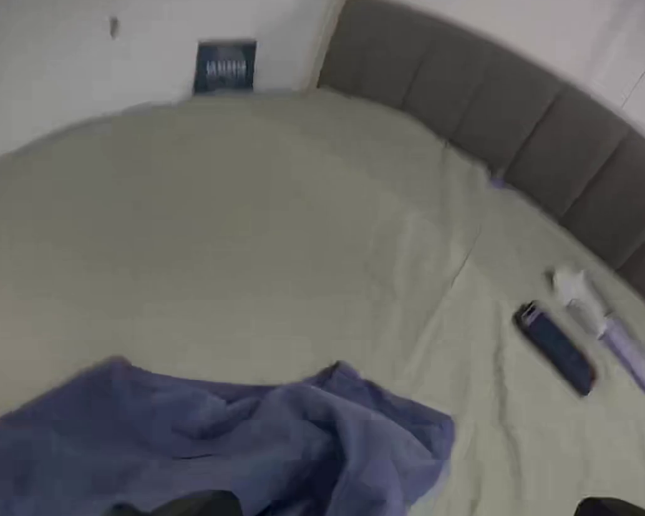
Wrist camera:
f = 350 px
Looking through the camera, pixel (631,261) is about 532 millimetres away.
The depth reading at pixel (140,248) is 377 millimetres.
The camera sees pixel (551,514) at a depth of 222 millimetres.
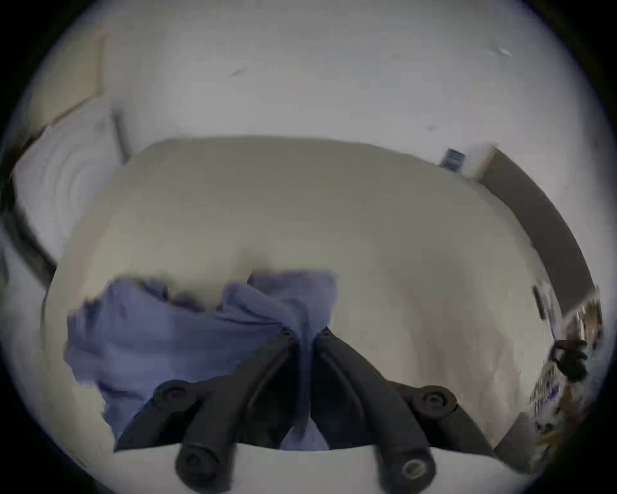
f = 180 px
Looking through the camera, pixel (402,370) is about 190 millimetres away.
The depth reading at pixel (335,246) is 308 millimetres.
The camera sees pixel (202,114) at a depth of 553 millimetres.
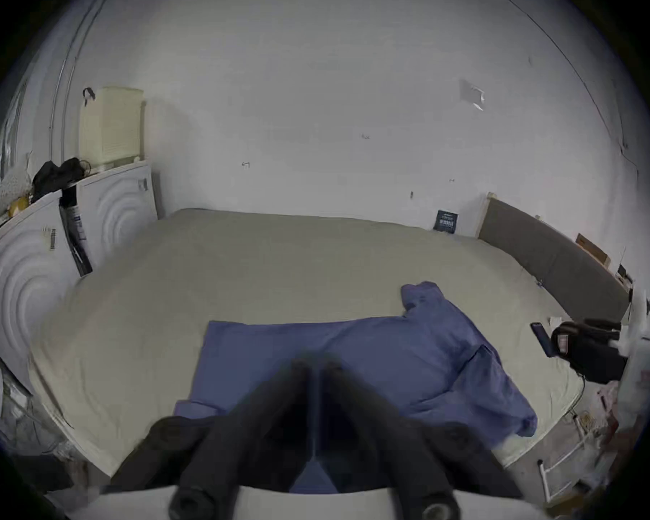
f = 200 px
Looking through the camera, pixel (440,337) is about 383 millimetres away.
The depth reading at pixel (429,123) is 918 millimetres.
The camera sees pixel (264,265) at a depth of 591 millimetres.
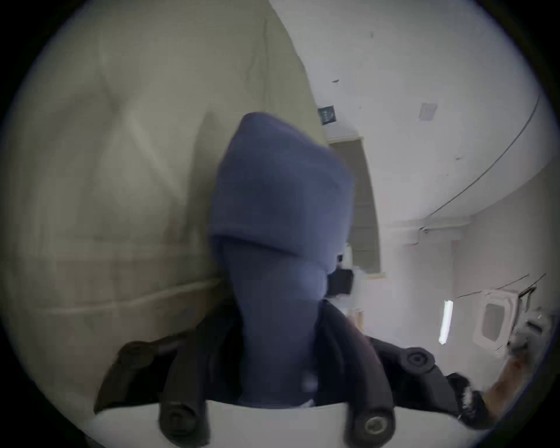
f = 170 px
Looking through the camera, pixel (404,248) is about 4708 millimetres away.
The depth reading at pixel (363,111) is 999 millimetres.
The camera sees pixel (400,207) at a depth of 3082 millimetres.
